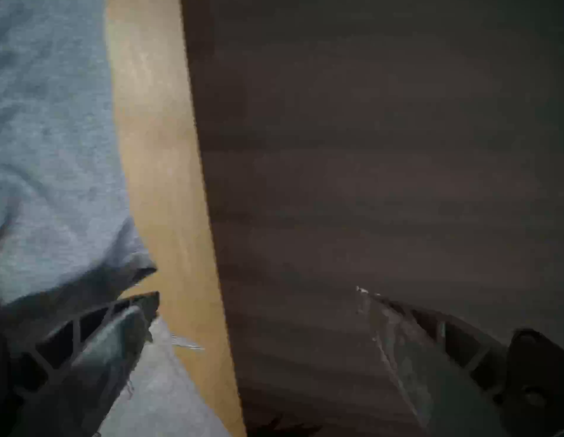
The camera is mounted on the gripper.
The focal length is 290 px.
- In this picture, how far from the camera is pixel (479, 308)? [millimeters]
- About 744 millimeters
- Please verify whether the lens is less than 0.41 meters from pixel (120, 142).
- Yes
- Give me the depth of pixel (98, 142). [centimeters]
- About 13.4 centimeters
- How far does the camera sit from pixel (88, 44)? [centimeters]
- About 11.6 centimeters
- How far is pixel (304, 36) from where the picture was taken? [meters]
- About 0.657 meters
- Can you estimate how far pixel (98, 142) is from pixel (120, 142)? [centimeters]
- About 4.7 centimeters
